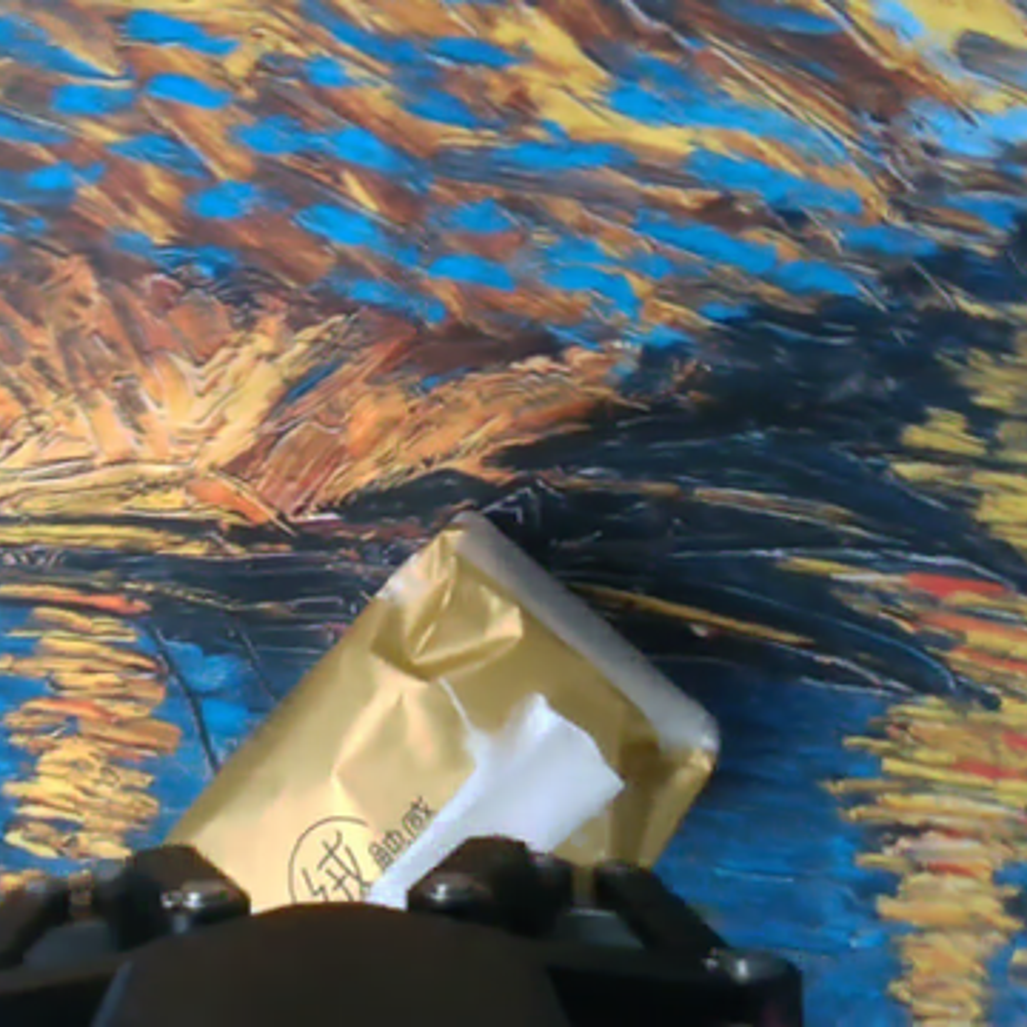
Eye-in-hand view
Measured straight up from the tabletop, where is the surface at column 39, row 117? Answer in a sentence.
Its height is 0 cm.
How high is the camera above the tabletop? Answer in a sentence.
The camera is at 34 cm.
